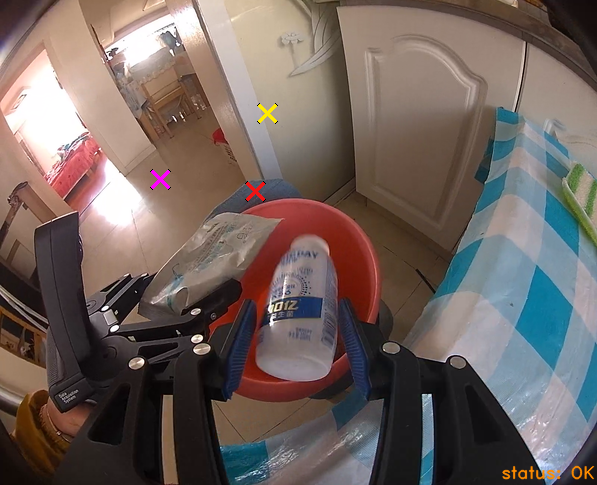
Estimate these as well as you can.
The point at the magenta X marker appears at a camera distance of 146.8 cm.
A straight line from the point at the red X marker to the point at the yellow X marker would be 28.1 cm long.
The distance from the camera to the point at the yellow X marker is 49.6 cm.
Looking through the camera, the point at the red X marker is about 35.4 cm away.
